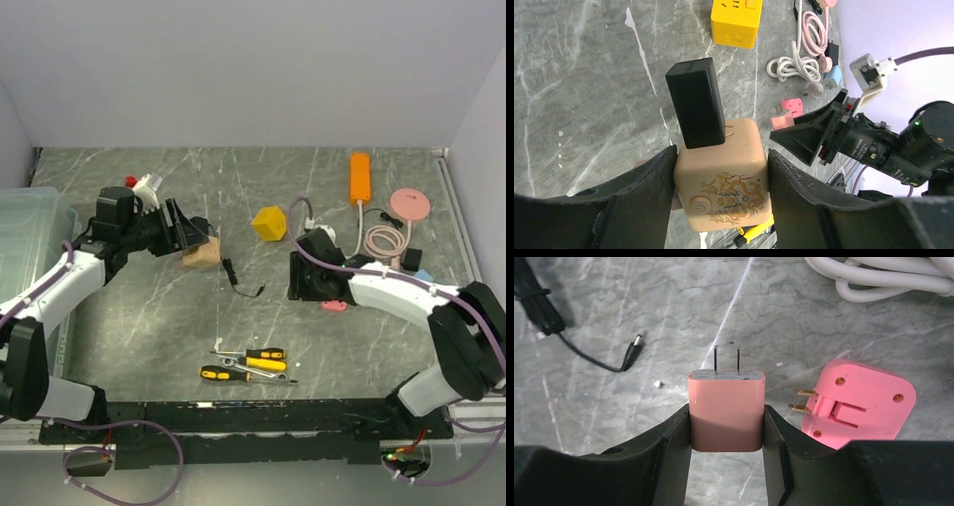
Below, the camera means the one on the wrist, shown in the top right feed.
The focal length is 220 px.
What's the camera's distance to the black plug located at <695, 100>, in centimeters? 12.7
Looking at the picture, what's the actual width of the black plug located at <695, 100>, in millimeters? 27
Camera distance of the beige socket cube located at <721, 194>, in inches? 5.2
